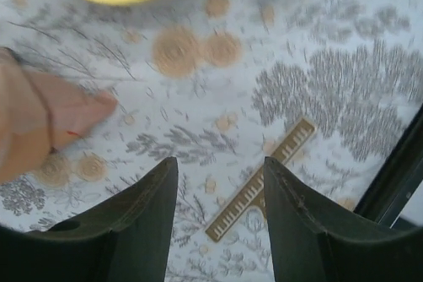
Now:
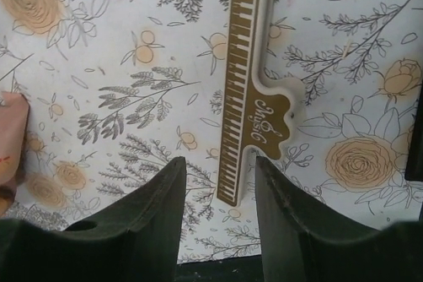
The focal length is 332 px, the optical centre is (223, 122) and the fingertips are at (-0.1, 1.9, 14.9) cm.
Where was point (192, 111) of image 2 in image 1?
[226, 170]
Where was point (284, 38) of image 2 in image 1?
[302, 159]
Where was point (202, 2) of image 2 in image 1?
[275, 120]
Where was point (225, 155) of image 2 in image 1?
[232, 206]
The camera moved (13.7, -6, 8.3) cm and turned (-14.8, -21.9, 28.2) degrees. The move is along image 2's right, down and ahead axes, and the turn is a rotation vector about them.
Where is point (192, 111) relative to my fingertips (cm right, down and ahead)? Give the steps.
In image 1: (226, 170)
Lens distortion: small
Without the rotation = (226, 170) rotated by (14.8, 21.9, -28.2) degrees = (358, 46)
Shift in x = 358 - 192 = 166 px
Pixels from centre = 358 - 223 = 135 px
Depth = (focal length × move right - pixels from centre × move ahead) / shift = (332 × 13.7 - 135 × 8.3) / 166 = (4548.4 - 1120.5) / 166 = 3427.9 / 166 = 20.7 cm
Right of the camera = (x - centre x) × depth / focal length = (192 - 223) × 20.7 / 332 = -1.9 cm
Down from the camera = (y - centre y) × depth / focal length = (111 - 122) × 20.7 / 332 = -0.7 cm
From the fingertips = (right, down, depth) - fingertips = (-1.9, -0.7, 20.7) - (-0.1, 1.9, 14.9) = (-1.8, -2.6, 5.8) cm
If I closed now, would that point be between the fingertips? no
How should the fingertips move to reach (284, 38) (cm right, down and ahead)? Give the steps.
In image 1: (302, 159)
Lens distortion: small
Without the rotation = (302, 159) rotated by (14.8, 21.9, -28.2) degrees = (444, -13)
Shift in x = 444 - 284 = 160 px
Pixels from centre = 444 - 223 = 221 px
Depth = (focal length × move right - pixels from centre × move ahead) / shift = (332 × 13.7 - 221 × 8.3) / 160 = (4548.4 - 1834.3) / 160 = 2714.1 / 160 = 17.0 cm
Right of the camera = (x - centre x) × depth / focal length = (284 - 223) × 17.0 / 332 = 3.1 cm
Down from the camera = (y - centre y) × depth / focal length = (38 - 122) × 17.0 / 332 = -4.3 cm
From the fingertips = (right, down, depth) - fingertips = (3.1, -4.3, 17.0) - (-0.1, 1.9, 14.9) = (3.2, -6.2, 2.1) cm
If I closed now, would that point be between the fingertips? no
